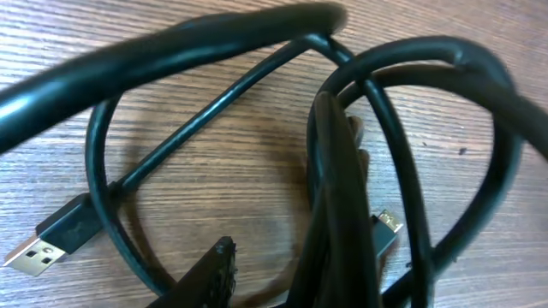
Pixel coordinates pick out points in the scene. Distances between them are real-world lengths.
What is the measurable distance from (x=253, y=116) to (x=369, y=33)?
0.08m

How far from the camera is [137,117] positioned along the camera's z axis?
114 mm

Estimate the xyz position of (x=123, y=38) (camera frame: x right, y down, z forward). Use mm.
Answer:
(-60, -46, 109)

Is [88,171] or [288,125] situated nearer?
[88,171]

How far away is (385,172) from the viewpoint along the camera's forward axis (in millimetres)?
163

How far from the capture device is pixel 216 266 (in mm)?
71

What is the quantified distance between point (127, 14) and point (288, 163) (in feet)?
0.31

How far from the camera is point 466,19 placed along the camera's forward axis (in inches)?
6.86

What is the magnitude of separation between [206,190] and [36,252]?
66mm

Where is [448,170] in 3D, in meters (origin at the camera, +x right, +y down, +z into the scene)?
(0.115, 0.010, 0.182)

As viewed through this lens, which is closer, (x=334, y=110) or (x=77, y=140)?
(x=334, y=110)

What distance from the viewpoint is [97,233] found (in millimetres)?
112

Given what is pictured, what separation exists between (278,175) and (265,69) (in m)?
0.05

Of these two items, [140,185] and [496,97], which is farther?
[140,185]

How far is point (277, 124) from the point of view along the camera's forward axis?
0.14 metres

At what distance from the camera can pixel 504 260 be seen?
0.21 m

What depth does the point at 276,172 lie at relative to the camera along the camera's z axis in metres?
0.14

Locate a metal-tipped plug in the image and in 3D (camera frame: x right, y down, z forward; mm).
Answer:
[43,248], at (-86, 35, 103)
